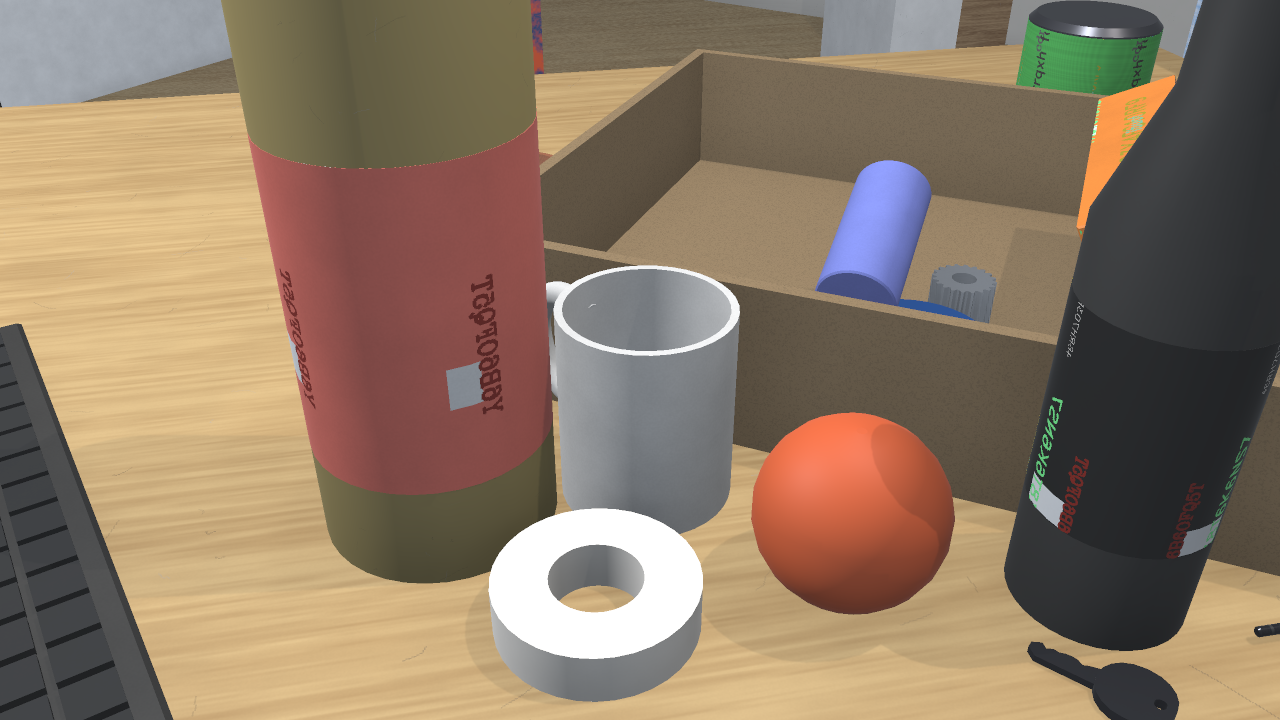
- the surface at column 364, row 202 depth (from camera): 11.8 inches
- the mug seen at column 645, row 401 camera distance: 14.3 inches
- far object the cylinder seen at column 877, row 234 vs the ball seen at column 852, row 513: The cylinder
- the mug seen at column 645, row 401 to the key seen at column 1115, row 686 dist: 6.8 inches
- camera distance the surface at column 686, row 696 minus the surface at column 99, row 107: -19.1 inches
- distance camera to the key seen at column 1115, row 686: 13.1 inches
